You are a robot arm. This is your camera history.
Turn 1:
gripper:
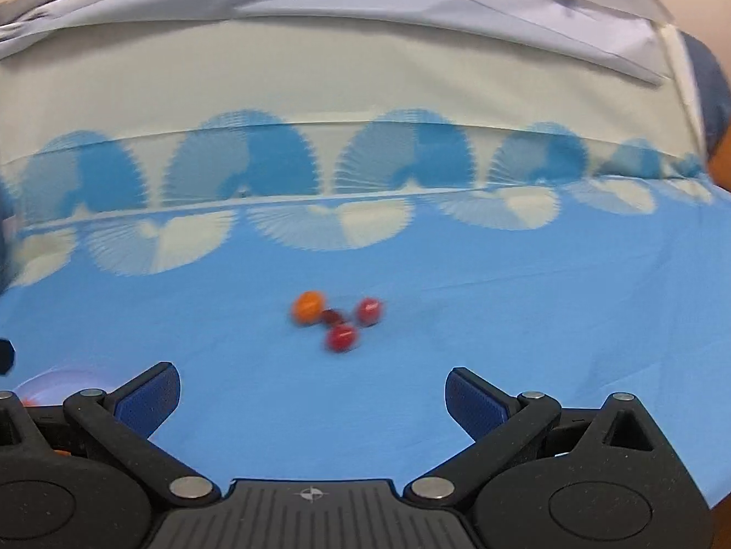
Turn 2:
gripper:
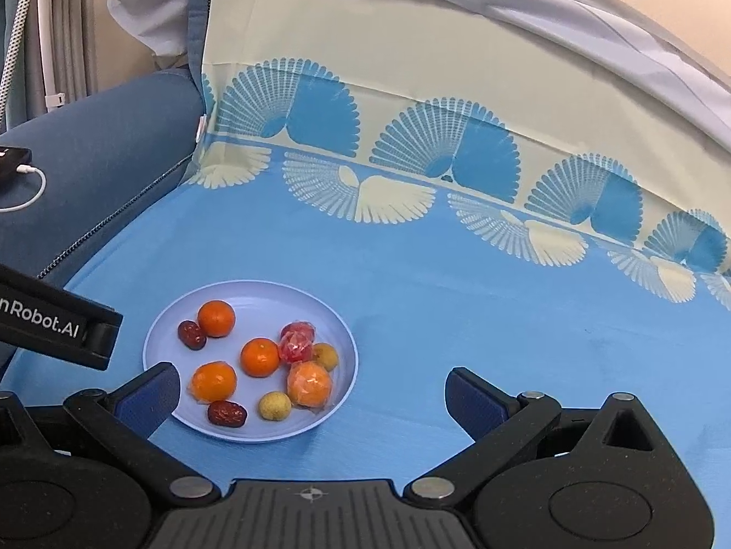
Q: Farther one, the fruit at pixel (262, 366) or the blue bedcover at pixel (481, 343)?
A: the blue bedcover
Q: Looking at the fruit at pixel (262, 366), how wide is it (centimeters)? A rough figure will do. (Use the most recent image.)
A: around 4 centimetres
